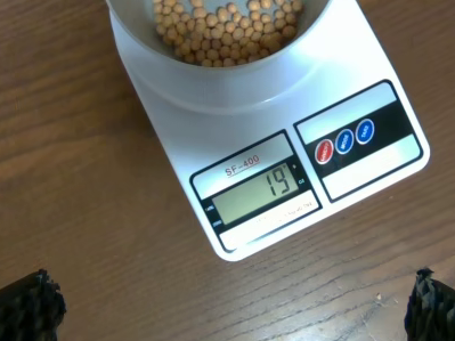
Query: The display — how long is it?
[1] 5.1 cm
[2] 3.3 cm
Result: 1
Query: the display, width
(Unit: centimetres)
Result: 1.9 cm
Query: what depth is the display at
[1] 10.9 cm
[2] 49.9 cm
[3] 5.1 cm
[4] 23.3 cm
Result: 4
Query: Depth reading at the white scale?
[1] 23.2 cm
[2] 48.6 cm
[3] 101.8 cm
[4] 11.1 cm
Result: 1
